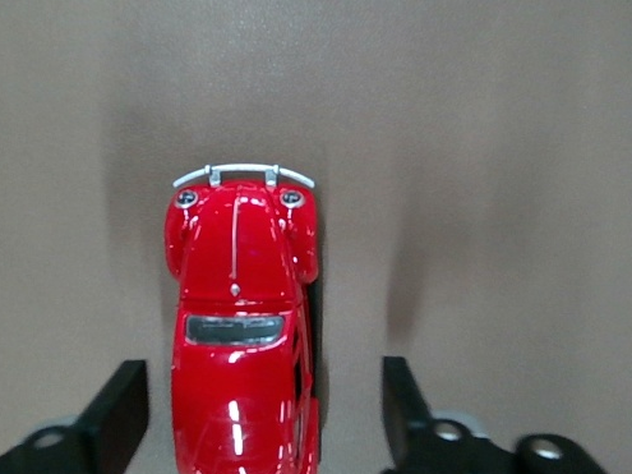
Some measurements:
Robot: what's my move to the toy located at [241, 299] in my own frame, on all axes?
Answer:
left 0.005 m, up 0.035 m, back 0.027 m
